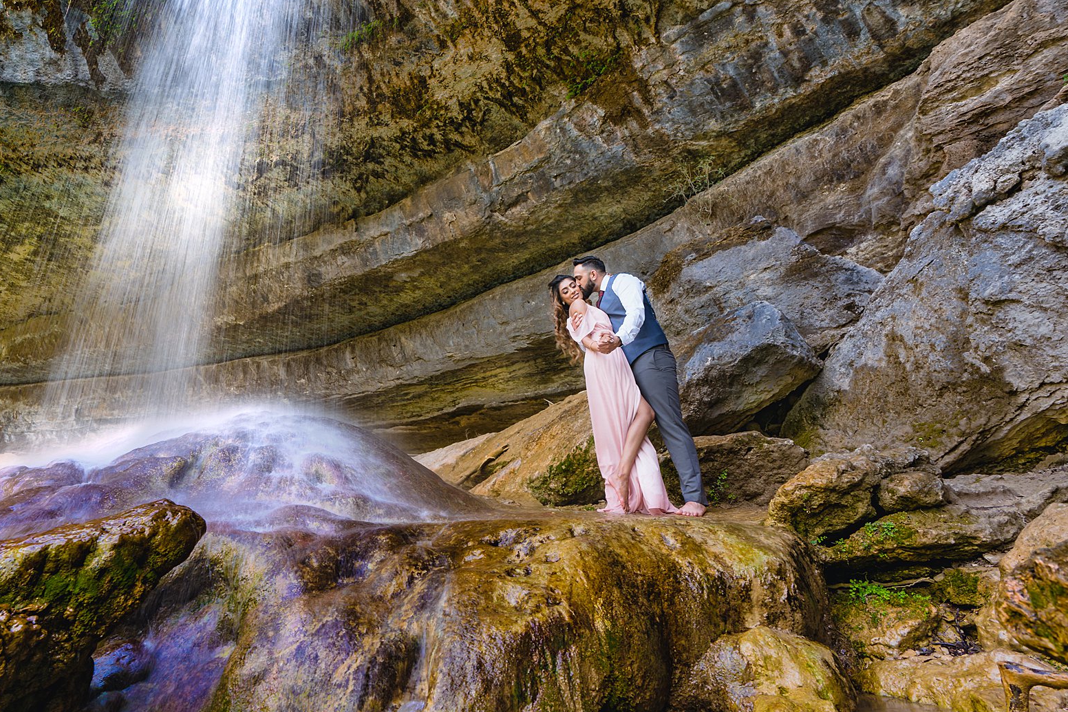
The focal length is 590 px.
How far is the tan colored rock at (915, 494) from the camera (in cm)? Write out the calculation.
Endpoints: (877, 495), (944, 486)
Actual size ≈ 36.8 cm
Apparent size = √((944 − 877)² + (495 − 486)²) = 68 px
Distance = focal length × actual size ÷ apparent size = 590 × 36.8 ÷ 68 = 319.3 cm
